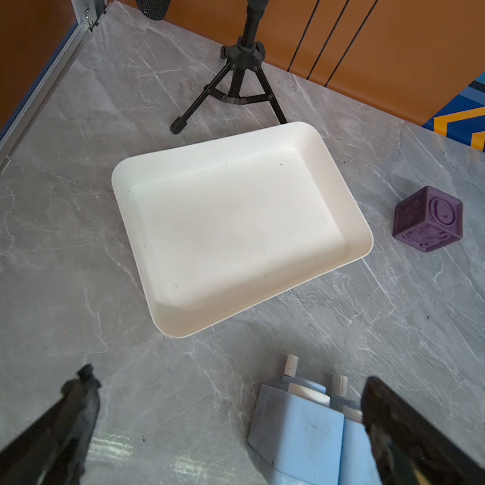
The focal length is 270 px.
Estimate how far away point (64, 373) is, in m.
0.254
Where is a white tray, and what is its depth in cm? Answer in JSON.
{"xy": [242, 216], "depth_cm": 34.7}
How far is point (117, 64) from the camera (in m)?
0.388
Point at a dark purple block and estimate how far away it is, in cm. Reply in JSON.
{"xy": [428, 216], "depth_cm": 34.7}
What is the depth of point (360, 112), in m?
0.463
